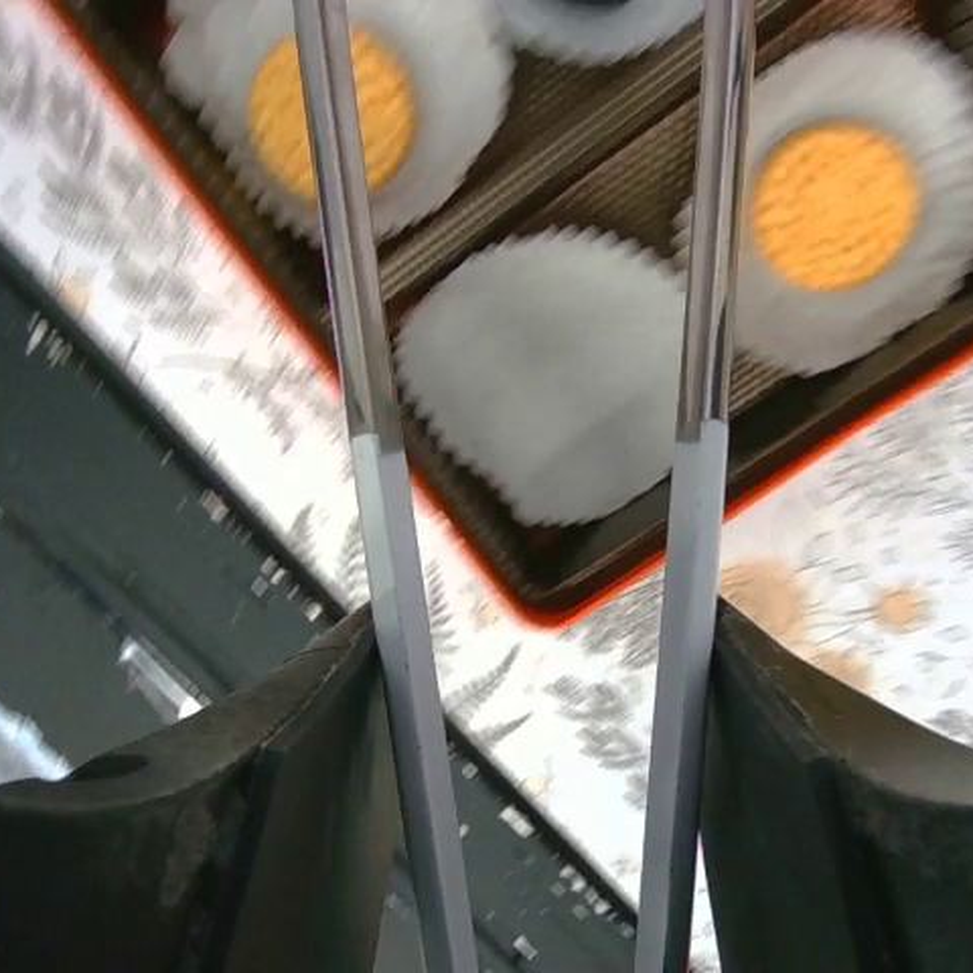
(1) How far forward is the white paper liner at (540, 339), measured from the fingertips along where the gripper points? Tell me briefly.
Solution: Approx. 0.128 metres.
